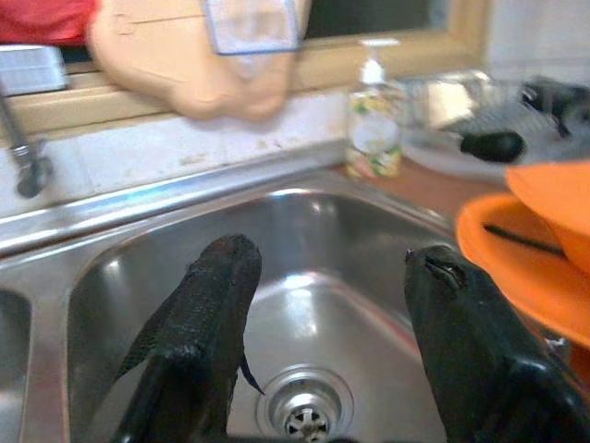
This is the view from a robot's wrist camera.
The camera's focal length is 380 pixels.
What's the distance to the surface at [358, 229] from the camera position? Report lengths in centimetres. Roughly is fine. about 48 centimetres
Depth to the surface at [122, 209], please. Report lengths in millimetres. about 468 millimetres
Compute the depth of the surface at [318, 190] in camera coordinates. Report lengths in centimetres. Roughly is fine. about 50 centimetres
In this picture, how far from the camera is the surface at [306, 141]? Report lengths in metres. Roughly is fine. about 0.61 metres
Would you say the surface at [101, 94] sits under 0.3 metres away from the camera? no
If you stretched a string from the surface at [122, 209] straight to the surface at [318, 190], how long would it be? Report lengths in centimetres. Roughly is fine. about 25 centimetres
